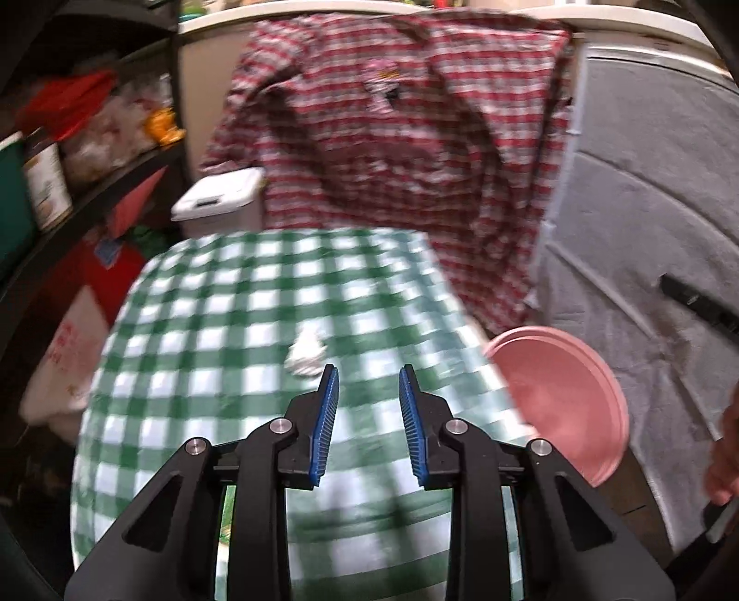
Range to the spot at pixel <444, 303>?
About 0.356 meters

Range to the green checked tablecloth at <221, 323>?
About 0.304 meters

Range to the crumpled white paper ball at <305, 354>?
About 0.250 meters

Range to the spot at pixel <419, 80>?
About 0.471 meters

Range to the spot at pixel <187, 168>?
About 0.619 meters

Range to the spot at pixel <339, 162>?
About 0.661 meters

